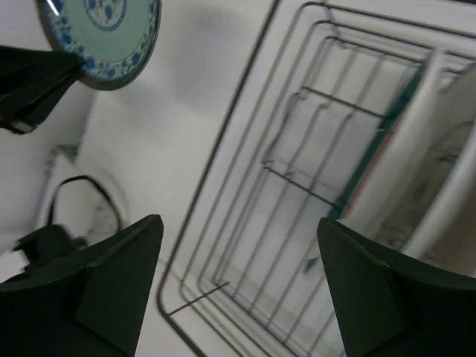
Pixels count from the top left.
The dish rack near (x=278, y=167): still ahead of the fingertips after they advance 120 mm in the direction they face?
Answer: Yes.
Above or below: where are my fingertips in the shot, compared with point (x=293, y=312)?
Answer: Above.
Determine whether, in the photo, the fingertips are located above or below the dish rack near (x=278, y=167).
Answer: Below.
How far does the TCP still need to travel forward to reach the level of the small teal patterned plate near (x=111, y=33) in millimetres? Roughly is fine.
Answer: 181 mm.
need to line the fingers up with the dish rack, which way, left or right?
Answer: Right.
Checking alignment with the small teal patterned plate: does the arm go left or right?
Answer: Left.
